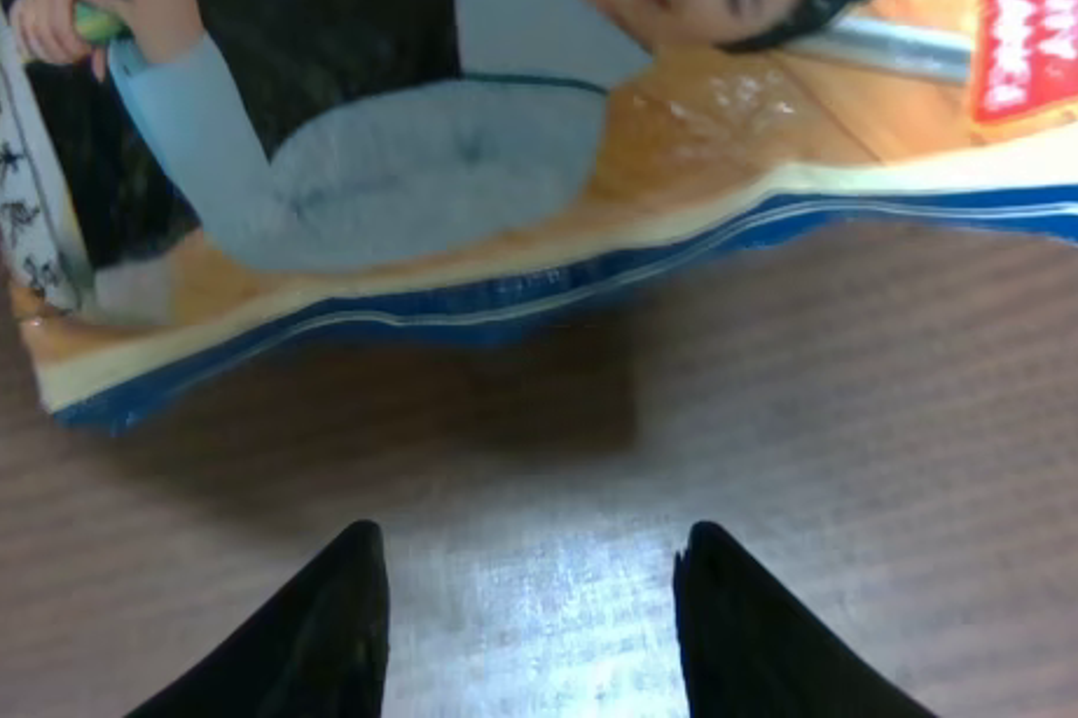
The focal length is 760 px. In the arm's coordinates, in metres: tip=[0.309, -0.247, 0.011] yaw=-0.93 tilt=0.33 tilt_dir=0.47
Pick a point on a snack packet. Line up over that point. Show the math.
Snack packet: at (398, 106)
Where the gripper would land: (513, 506)
Error right in the image ≈ -0.012 m
Error up in the image ≈ 0.053 m
Image right, in the arm's axes = (cos(yaw), sin(yaw)) = (cos(-0.93), sin(-0.93)) = (0.598, -0.802)
Image up, in the arm's axes = (-sin(yaw), cos(yaw)) = (0.802, 0.598)
Move = error right × image right + error up × image up = -0.012 × (0.598, -0.802) + 0.053 × (0.802, 0.598) = (0.035, 0.041) m
Target = tip + move = (0.309, -0.247) + (0.035, 0.041) = (0.344, -0.206) m
Length of the move = √(0.035² + 0.041²) = 0.054 m
Already lined up (within 0.02 m)? 0.054 ≥ 0.02, so no
